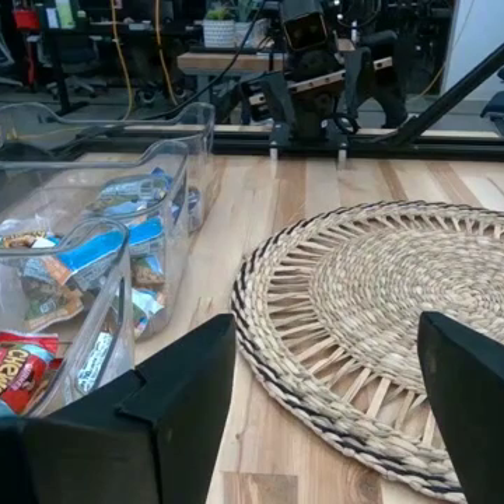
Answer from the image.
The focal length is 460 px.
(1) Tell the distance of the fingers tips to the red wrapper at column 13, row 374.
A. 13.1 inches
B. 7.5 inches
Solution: B.
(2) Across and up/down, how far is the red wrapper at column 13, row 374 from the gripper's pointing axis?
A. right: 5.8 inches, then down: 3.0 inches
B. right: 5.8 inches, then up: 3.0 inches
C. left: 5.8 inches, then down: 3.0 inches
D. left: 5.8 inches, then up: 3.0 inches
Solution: C.
